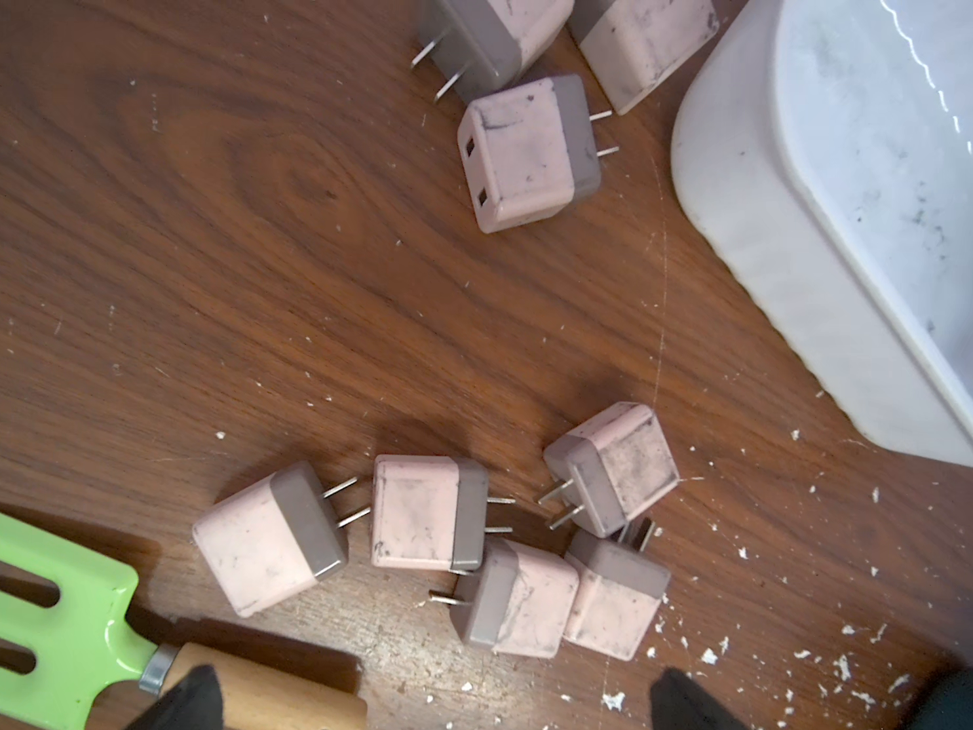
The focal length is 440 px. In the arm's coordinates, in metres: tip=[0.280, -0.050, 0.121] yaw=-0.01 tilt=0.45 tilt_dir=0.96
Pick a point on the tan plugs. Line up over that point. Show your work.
Tan plugs: at (434, 538)
Where the gripper would land: (377, 532)
Offset right in the image ≈ 0.022 m
Offset up in the image ≈ -0.004 m
Image right, in the arm's axes = (cos(yaw), sin(yaw)) = (cos(-0.01), sin(-0.01)) = (1.000, -0.010)
Image up, in the arm's axes = (-sin(yaw), cos(yaw)) = (0.010, 1.000)
Move = offset right × image right + offset up × image up = 0.022 × (1.000, -0.010) + (-0.004) × (0.010, 1.000) = (0.022, -0.004) m
Goal = tip + move = (0.280, -0.050) + (0.022, -0.004) = (0.302, -0.054) m
Distance to move = √(0.022² + (-0.004)²) = 0.022 m
Lined up already (within 0.02 m)? 0.022 ≥ 0.02, so no
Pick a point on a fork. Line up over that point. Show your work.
Fork: at (5, 613)
Where the gripper would land: (377, 532)
Offset right in the image ≈ -0.136 m
Offset up in the image ≈ -0.023 m
Image right, in the arm's axes = (cos(yaw), sin(yaw)) = (cos(-0.01), sin(-0.01)) = (1.000, -0.010)
Image up, in the arm's axes = (-sin(yaw), cos(yaw)) = (0.010, 1.000)
Move = offset right × image right + offset up × image up = -0.136 × (1.000, -0.010) + (-0.023) × (0.010, 1.000) = (-0.136, -0.022) m
Goal = tip + move = (0.280, -0.050) + (-0.136, -0.022) = (0.144, -0.072) m
Distance to move = √((-0.136)² + (-0.022)²) = 0.138 m
Lined up already (within 0.02 m)? 0.138 ≥ 0.02, so no
